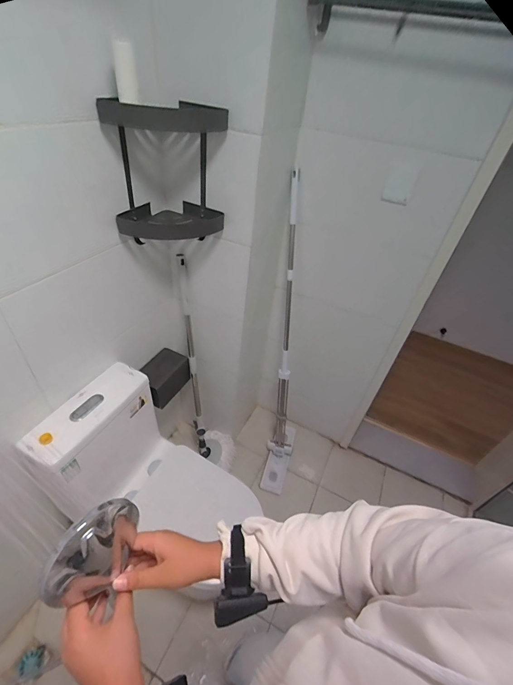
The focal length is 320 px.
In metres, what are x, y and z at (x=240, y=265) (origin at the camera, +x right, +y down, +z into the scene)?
(-0.054, -0.257, 1.069)

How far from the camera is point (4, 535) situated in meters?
0.952

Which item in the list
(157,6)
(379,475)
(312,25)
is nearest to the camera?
(157,6)

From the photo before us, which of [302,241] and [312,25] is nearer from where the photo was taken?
[312,25]

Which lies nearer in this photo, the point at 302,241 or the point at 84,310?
the point at 84,310

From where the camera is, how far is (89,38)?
651mm

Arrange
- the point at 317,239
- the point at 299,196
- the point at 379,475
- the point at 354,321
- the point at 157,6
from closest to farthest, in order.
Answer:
1. the point at 157,6
2. the point at 299,196
3. the point at 317,239
4. the point at 354,321
5. the point at 379,475

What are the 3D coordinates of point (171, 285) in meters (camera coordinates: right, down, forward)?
(-0.322, -0.214, 1.206)

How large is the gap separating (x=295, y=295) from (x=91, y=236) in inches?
35.04

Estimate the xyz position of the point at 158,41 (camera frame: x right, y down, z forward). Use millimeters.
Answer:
(-234, -718, 763)

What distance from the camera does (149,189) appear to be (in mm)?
980

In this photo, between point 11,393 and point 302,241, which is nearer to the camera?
point 11,393

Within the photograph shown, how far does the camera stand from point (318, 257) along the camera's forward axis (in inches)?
52.47

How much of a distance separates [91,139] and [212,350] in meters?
0.802

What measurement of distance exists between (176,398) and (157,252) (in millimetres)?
895

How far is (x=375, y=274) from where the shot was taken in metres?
1.196

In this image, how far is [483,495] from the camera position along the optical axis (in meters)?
1.742

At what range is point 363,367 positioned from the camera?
1586mm

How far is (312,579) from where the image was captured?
416 millimetres

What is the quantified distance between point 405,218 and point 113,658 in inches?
47.53

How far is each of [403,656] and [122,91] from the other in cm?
98.6

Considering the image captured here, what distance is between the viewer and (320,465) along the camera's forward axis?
187.4 centimetres

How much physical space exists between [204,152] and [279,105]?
0.377 meters
